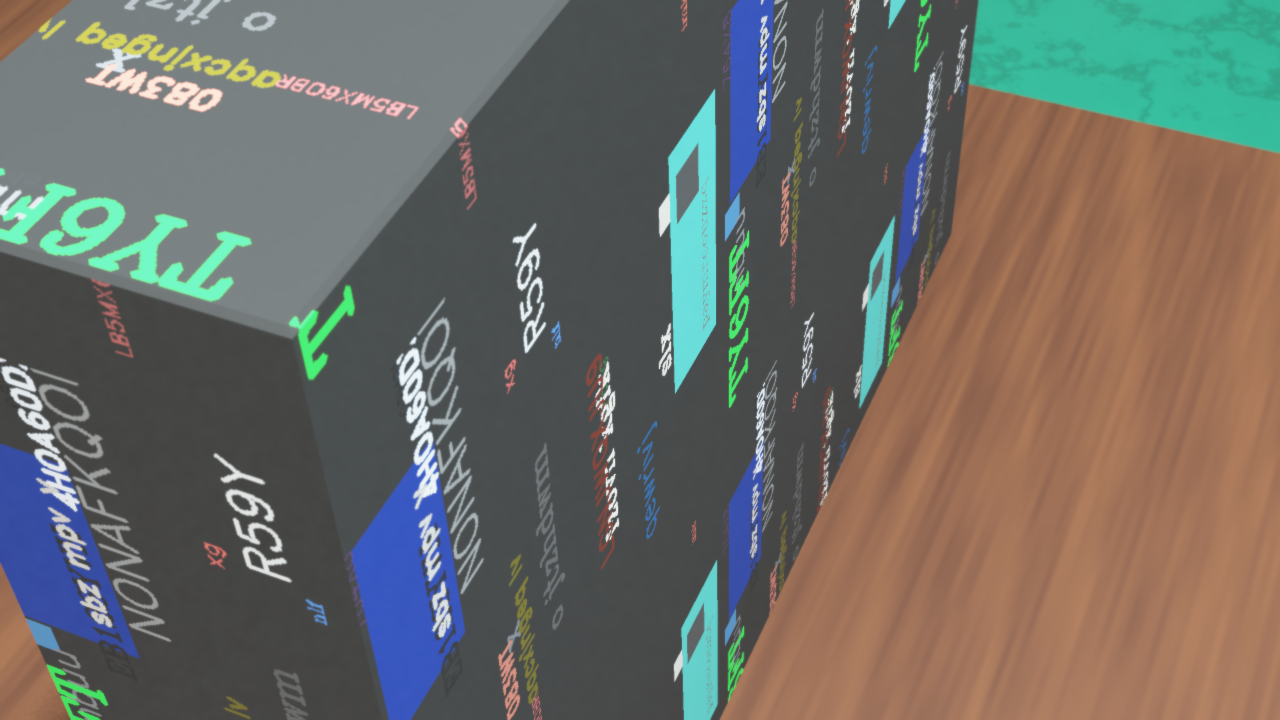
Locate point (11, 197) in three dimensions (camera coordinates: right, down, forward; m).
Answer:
(-0.065, -0.017, 0.184)

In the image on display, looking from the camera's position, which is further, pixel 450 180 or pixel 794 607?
pixel 794 607

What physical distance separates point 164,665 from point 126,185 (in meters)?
0.072

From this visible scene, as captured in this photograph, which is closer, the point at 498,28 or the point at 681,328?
the point at 498,28

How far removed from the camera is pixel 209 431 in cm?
18.5

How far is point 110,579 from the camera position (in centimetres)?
21.7

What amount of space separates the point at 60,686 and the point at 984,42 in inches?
80.75

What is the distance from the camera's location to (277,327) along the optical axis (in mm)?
169

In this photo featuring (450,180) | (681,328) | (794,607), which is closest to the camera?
(450,180)

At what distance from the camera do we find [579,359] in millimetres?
243

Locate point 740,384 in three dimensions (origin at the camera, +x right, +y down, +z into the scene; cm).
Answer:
(1.8, 0.4, 32.7)

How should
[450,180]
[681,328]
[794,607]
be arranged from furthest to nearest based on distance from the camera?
[794,607] > [681,328] > [450,180]

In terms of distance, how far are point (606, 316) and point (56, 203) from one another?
0.087 meters

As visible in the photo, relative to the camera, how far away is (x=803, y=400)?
0.379m

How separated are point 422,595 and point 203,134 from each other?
0.061m

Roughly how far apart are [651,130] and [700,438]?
0.263 ft

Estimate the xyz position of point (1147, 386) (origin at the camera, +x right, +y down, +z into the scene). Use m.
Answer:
(0.130, 0.007, 0.454)

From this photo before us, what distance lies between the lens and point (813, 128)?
0.327 meters

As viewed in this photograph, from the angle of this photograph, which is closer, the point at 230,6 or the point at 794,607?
the point at 230,6

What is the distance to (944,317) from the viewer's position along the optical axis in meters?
0.474

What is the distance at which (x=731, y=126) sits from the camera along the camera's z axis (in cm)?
28.0

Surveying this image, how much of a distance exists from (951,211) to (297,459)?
33.3 cm

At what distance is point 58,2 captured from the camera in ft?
1.963
